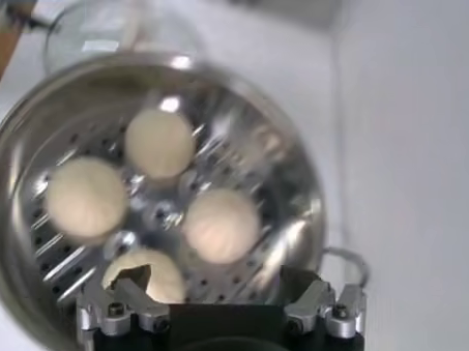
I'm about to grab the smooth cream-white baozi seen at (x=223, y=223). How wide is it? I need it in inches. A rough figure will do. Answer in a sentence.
It measures about 3 in.
